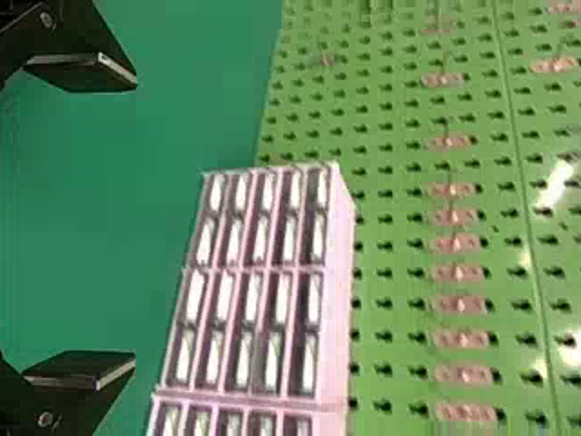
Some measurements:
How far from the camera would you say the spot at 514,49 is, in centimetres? Around 73.1 centimetres
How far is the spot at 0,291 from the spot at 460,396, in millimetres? Around 541 millimetres
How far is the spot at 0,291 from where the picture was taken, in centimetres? Around 35.0 centimetres
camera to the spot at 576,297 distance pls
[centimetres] Around 52.1 centimetres
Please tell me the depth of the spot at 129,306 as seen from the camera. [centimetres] Around 48.5 centimetres
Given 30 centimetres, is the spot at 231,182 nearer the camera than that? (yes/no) No
